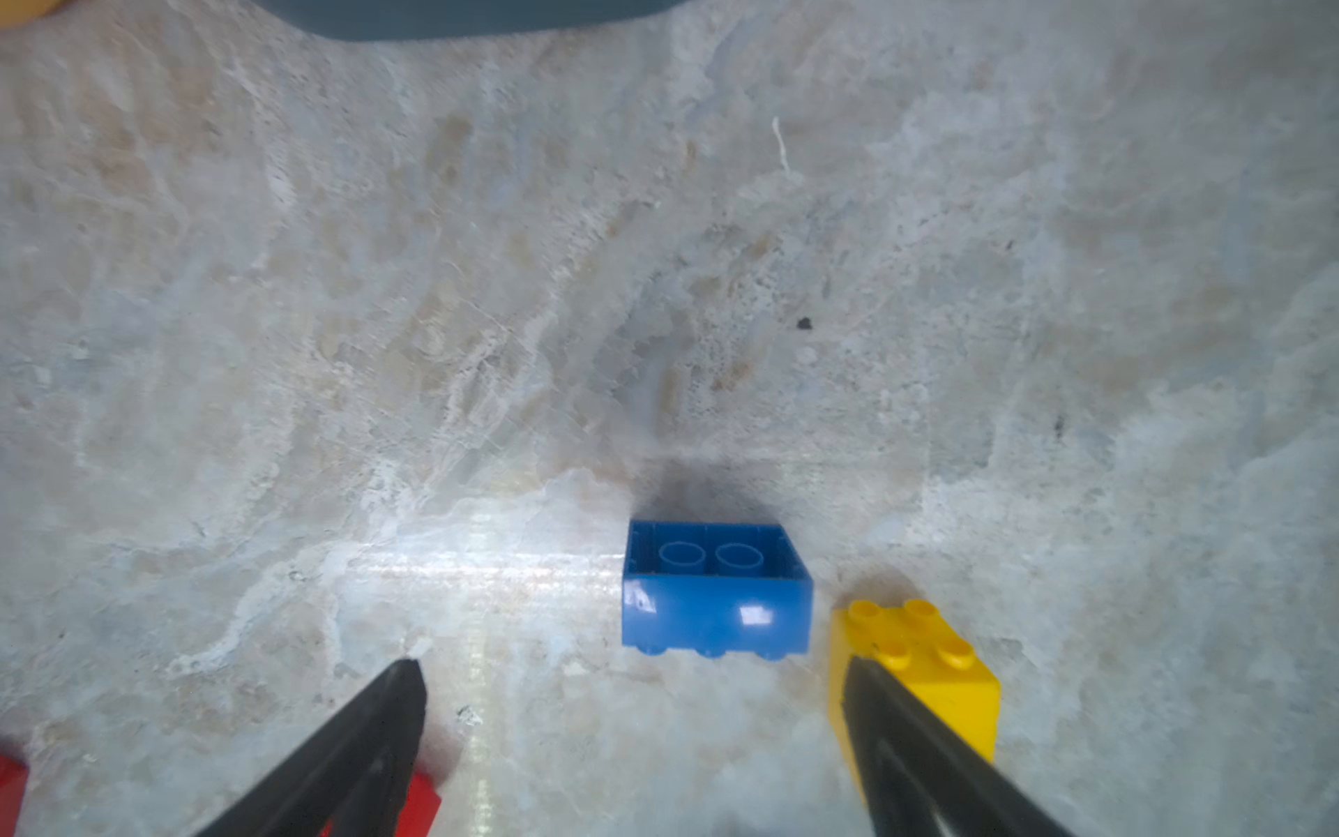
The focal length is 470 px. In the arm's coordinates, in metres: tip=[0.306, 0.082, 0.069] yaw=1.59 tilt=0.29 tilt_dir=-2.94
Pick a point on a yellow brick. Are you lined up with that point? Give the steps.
Yellow brick: at (920, 667)
Spot straight below the gripper: (635, 610)
Error right in the picture ~ 0.076 m
Error up in the picture ~ -0.016 m
Picture right, in the arm's axes = (cos(yaw), sin(yaw)) = (cos(1.59), sin(1.59)) = (-0.019, 1.000)
Picture up, in the arm's axes = (-sin(yaw), cos(yaw)) = (-1.000, -0.019)
Move = error right * picture right + error up * picture up = 0.076 * (-0.019, 1.000) + (-0.016) * (-1.000, -0.019) = (0.015, 0.076) m
New position = tip + move = (0.306, 0.082) + (0.015, 0.076) = (0.321, 0.158) m
Distance to move = sqrt(0.015**2 + 0.076**2) = 0.077 m
Lined up (within 0.02 m)? 0.077 >= 0.02, so no
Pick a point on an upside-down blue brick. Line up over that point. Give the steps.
Upside-down blue brick: at (713, 608)
Spot straight below the gripper: (635, 610)
Error right in the picture ~ 0.020 m
Error up in the picture ~ 0.001 m
Picture right, in the arm's axes = (cos(yaw), sin(yaw)) = (cos(1.59), sin(1.59)) = (-0.019, 1.000)
Picture up, in the arm's axes = (-sin(yaw), cos(yaw)) = (-1.000, -0.019)
Move = error right * picture right + error up * picture up = 0.020 * (-0.019, 1.000) + 0.001 * (-1.000, -0.019) = (-0.001, 0.020) m
New position = tip + move = (0.306, 0.082) + (-0.001, 0.020) = (0.305, 0.102) m
Distance to move = sqrt((-0.001)**2 + 0.020**2) = 0.02002 m
Lined up before the move (within 0.02 m)? 0.02002 >= 0.02, so no
